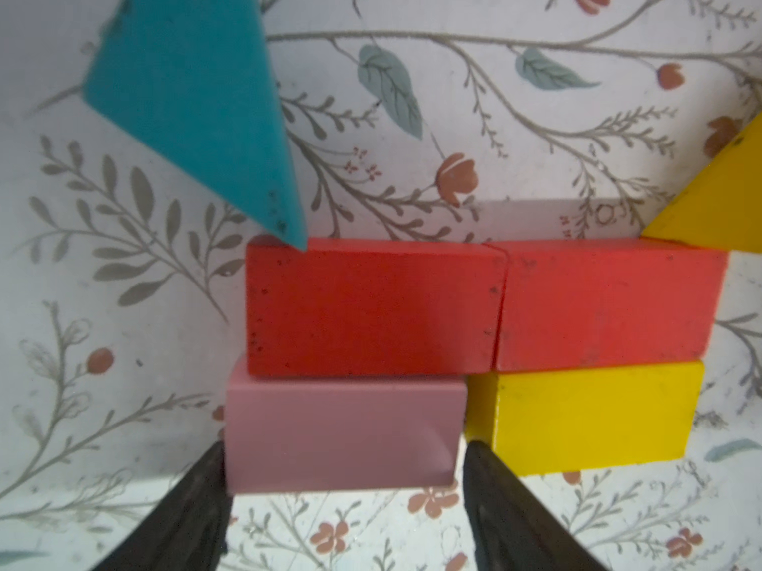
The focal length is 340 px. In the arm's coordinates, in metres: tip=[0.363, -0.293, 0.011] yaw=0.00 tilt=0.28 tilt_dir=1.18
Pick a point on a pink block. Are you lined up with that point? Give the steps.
Pink block: at (342, 433)
Spot straight below the gripper: (354, 459)
Offset right in the picture ≈ -0.004 m
Offset up in the picture ≈ 0.016 m
Picture right, in the arm's axes = (cos(yaw), sin(yaw)) = (cos(0.00), sin(0.00)) = (1.000, 0.000)
Picture up, in the arm's axes = (-sin(yaw), cos(yaw)) = (0.000, 1.000)
Move = offset right × picture right + offset up × picture up = -0.004 × (1.000, 0.000) + 0.016 × (0.000, 1.000) = (-0.004, 0.016) m
Goal = tip + move = (0.363, -0.293) + (-0.004, 0.016) = (0.359, -0.277) m
Length of the move = √((-0.004)² + 0.016²) = 0.016 m
Lined up (within 0.02 m)? 0.016 < 0.02, so yes
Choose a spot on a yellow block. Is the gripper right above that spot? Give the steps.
Yellow block: at (586, 418)
Spot straight below the gripper: (354, 459)
Offset right in the picture ≈ 0.065 m
Offset up in the picture ≈ 0.011 m
Picture right, in the arm's axes = (cos(yaw), sin(yaw)) = (cos(0.00), sin(0.00)) = (1.000, 0.000)
Picture up, in the arm's axes = (-sin(yaw), cos(yaw)) = (0.000, 1.000)
Move = offset right × picture right + offset up × picture up = 0.065 × (1.000, 0.000) + 0.011 × (0.000, 1.000) = (0.065, 0.011) m
Goal = tip + move = (0.363, -0.293) + (0.065, 0.011) = (0.428, -0.282) m
Length of the move = √(0.065² + 0.011²) = 0.066 m
Lined up (within 0.02 m)? 0.066 ≥ 0.02, so no
